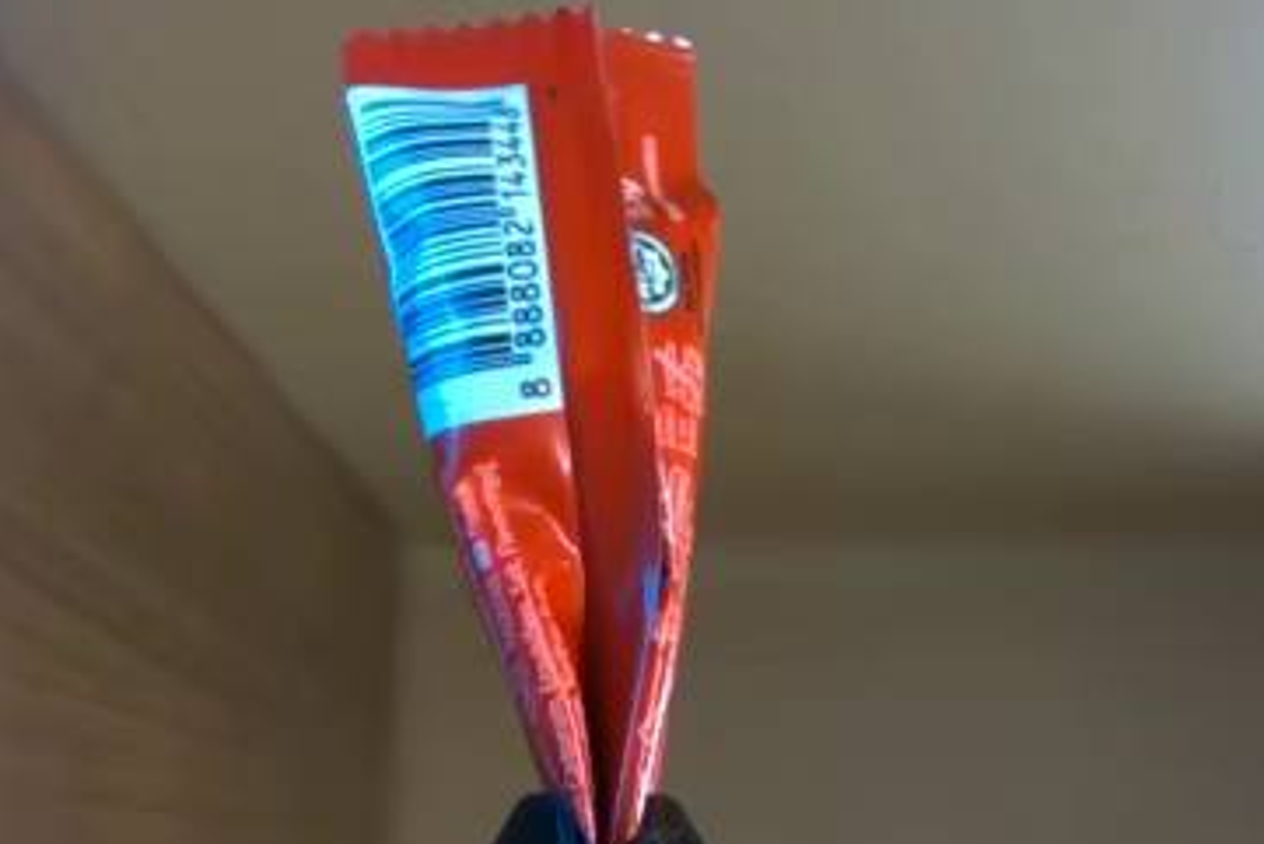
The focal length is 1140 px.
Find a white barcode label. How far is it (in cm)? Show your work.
Location: (446, 138)
Opposite edges: (435, 93), (503, 419)
Size in the image = √((503 − 435)² + (419 − 93)²) = 333 px
Real size ≈ 2.8 cm
Distance = focal length × real size ÷ size in the image = 1140 × 2.8 ÷ 333 = 9.6 cm
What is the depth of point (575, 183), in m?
0.09
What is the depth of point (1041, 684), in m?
0.66
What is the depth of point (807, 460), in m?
0.56
